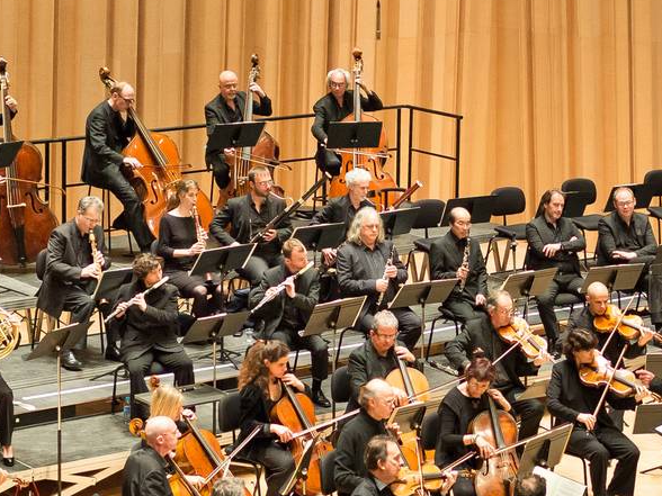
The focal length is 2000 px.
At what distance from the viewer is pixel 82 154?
13831mm

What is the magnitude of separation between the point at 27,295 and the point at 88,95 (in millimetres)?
2405

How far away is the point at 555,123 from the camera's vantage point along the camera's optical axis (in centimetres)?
1537

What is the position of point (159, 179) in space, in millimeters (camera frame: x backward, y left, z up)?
(-12130, 1022, 408)

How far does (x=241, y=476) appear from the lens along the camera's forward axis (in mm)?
10169

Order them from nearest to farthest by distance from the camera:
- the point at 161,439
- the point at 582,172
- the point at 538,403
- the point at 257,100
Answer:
1. the point at 161,439
2. the point at 538,403
3. the point at 257,100
4. the point at 582,172

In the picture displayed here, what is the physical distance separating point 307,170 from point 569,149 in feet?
6.94

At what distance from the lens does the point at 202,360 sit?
1111 centimetres

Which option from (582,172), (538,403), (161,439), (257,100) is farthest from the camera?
(582,172)

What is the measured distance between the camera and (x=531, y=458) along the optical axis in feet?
27.8

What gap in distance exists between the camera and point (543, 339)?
468 inches

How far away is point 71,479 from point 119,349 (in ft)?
3.43

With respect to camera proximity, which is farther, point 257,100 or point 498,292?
point 257,100

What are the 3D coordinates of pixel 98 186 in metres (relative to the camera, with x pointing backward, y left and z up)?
(-12.05, 1.37, 0.36)

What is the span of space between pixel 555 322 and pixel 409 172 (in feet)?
10.1

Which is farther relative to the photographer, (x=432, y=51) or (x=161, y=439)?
(x=432, y=51)

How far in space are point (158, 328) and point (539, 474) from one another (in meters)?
3.45

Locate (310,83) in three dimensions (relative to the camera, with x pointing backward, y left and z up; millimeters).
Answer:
(-14533, 146, 1181)

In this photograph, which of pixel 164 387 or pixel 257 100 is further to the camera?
pixel 257 100

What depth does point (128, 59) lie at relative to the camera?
13889 mm

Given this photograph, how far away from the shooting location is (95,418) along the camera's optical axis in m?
10.5

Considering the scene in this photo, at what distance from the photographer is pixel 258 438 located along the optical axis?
9.47m

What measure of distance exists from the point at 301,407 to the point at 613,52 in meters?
6.64
